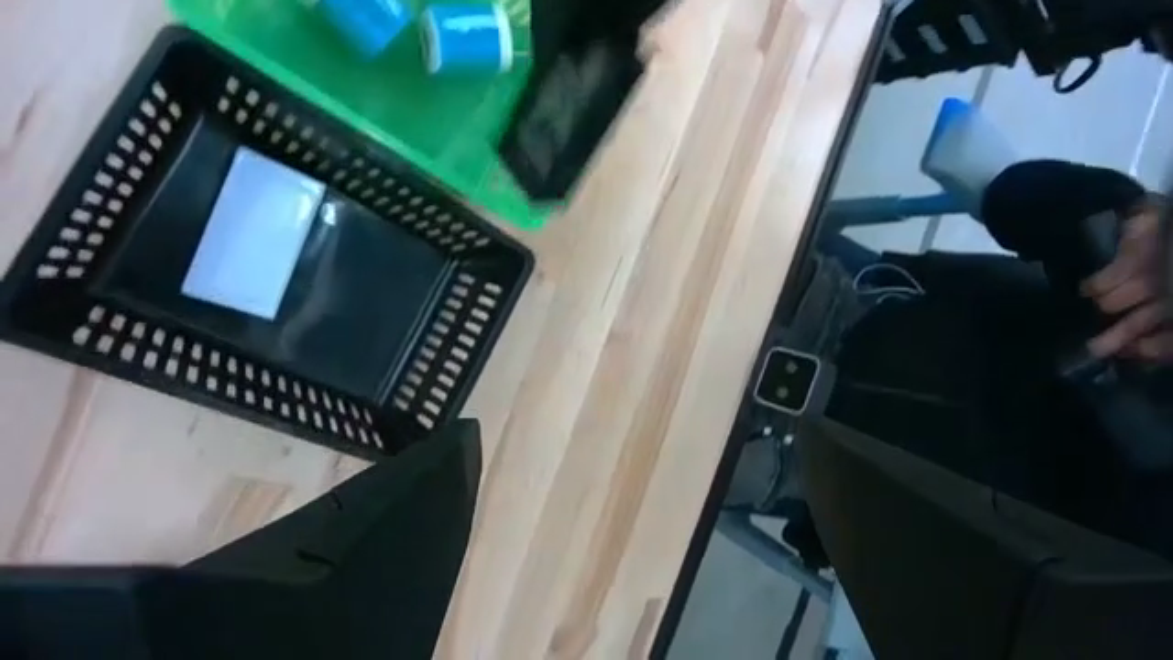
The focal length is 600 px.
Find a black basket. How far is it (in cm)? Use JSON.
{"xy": [416, 283], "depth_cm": 29.7}
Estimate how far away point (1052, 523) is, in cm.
6.6
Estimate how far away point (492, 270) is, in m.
0.285
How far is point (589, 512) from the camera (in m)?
0.388
